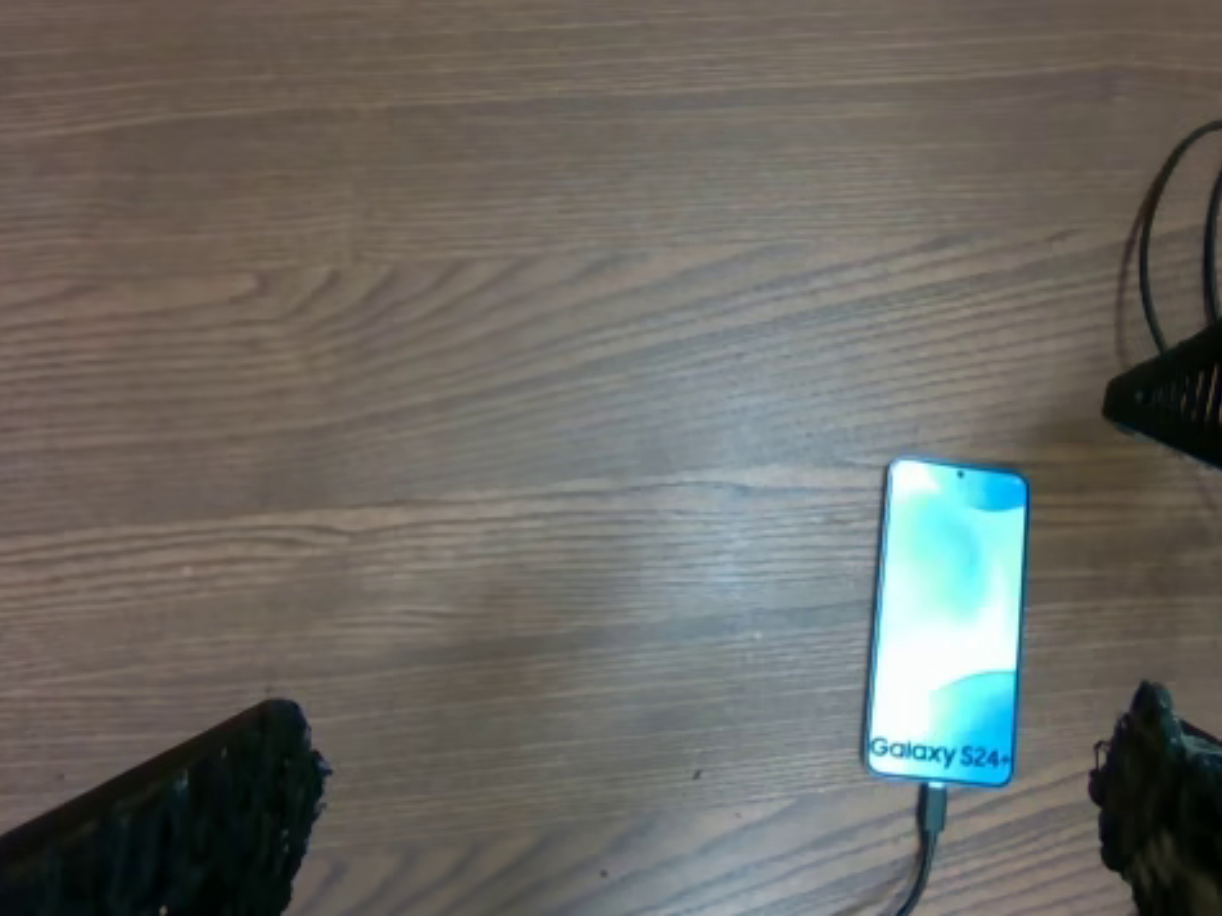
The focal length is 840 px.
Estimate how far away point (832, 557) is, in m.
0.427
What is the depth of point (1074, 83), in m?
0.491
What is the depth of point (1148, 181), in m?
0.485
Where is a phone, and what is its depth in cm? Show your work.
Location: (942, 698)
Endpoints: (937, 780), (964, 467)
Span in pixels = sqrt((964 - 937)**2 + (780 - 467)**2) = 314 px
Actual span ~ 15.6 cm
Depth = focal length * actual span / span in pixels = 840 * 15.6 / 314 = 41.7 cm
